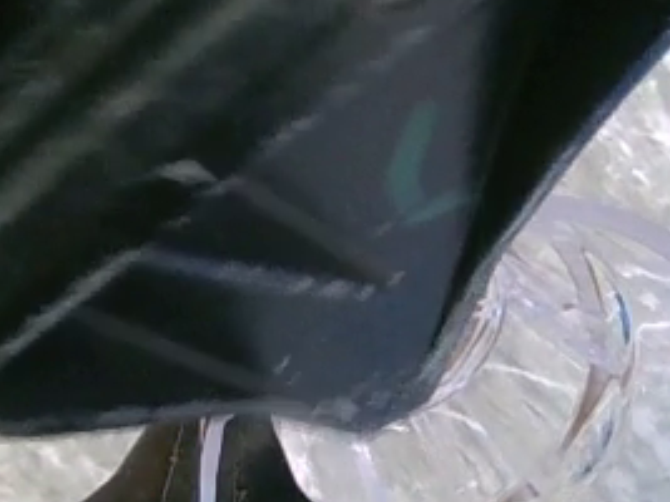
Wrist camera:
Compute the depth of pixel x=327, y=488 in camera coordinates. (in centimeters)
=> Estimated at 34.8 cm.
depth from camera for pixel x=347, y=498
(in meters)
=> Pixel x=347, y=498 sits about 0.352 m away.
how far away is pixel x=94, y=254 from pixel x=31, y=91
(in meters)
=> They're about 0.013 m apart.
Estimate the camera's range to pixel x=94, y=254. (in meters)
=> Somewhere near 0.072 m.
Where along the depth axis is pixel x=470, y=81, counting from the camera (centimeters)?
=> Roughly 8.8 cm from the viewpoint.
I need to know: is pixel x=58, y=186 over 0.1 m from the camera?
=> No.
